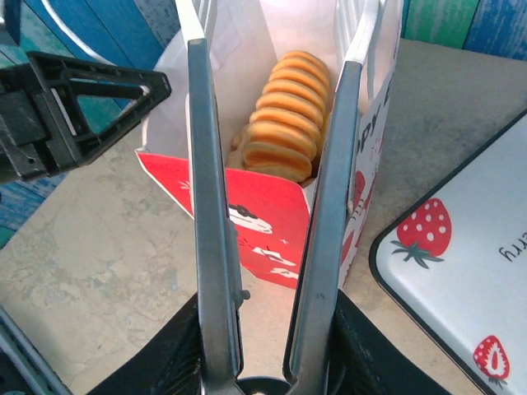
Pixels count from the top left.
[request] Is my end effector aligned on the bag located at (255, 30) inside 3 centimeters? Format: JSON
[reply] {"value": false}
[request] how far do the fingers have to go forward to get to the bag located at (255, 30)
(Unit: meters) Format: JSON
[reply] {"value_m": 0.266}
